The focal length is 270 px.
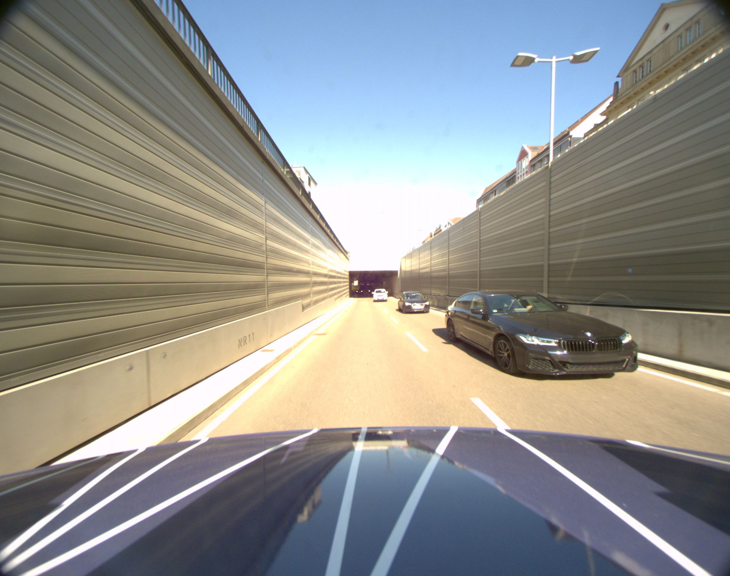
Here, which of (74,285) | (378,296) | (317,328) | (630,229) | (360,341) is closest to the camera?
(74,285)

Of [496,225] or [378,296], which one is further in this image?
[378,296]

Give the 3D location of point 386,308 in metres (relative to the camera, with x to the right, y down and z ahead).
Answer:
(1.92, 1.85, 24.07)

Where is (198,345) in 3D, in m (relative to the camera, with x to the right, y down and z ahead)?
(-2.69, 0.94, 4.26)

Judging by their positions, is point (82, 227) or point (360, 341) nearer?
point (82, 227)

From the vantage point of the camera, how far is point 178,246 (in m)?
3.95

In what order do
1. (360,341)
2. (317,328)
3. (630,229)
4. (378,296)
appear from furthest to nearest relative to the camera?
(378,296)
(317,328)
(360,341)
(630,229)

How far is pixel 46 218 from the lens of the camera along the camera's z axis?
2.31 metres

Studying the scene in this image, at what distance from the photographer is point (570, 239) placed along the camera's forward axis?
725 centimetres

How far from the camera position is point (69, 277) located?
97.4 inches

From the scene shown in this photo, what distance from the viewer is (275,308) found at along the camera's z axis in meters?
8.00

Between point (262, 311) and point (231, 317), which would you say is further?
point (262, 311)

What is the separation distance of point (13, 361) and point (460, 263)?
52.8ft

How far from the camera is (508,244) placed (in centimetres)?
1049

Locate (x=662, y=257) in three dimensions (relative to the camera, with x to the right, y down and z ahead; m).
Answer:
(5.60, -0.57, 5.02)

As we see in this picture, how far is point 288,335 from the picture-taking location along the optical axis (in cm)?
925

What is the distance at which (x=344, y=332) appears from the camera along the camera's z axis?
429 inches

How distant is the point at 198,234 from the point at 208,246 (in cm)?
33

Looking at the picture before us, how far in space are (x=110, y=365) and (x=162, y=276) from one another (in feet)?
4.12

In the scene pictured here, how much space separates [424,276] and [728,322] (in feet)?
71.6

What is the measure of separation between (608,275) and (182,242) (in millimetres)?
8623

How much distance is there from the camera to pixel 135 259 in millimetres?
3199

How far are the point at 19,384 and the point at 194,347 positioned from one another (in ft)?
6.87
